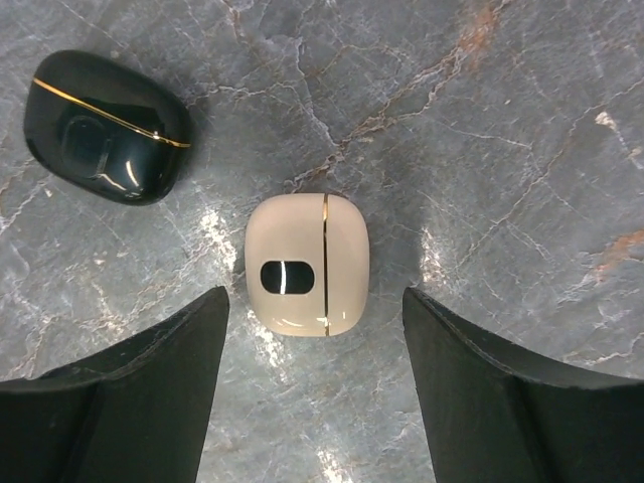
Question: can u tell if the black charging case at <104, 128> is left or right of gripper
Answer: Left, as far as I can tell.

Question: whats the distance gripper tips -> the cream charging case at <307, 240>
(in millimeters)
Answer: Distance is 27 mm.

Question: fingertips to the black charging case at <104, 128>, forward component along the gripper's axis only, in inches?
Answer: Roughly 1.1 in.

